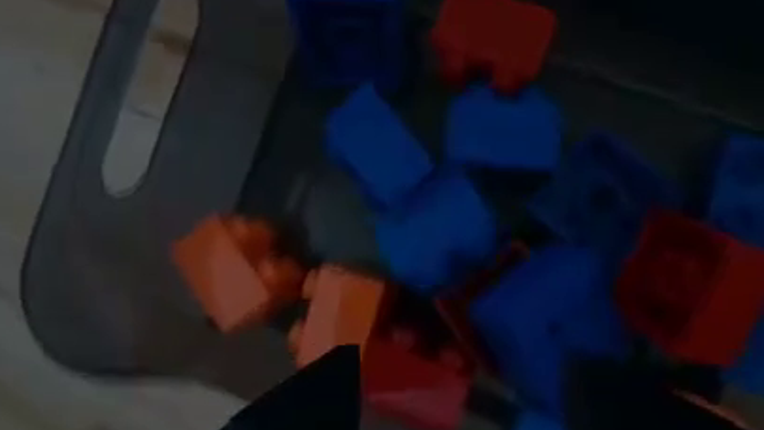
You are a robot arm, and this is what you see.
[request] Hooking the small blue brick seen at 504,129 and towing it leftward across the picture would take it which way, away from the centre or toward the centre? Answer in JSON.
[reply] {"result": "toward the centre"}
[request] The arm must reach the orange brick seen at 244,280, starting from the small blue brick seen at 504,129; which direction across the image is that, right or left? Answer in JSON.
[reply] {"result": "left"}
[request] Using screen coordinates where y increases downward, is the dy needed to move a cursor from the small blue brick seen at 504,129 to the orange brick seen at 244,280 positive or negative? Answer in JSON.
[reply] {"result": "positive"}
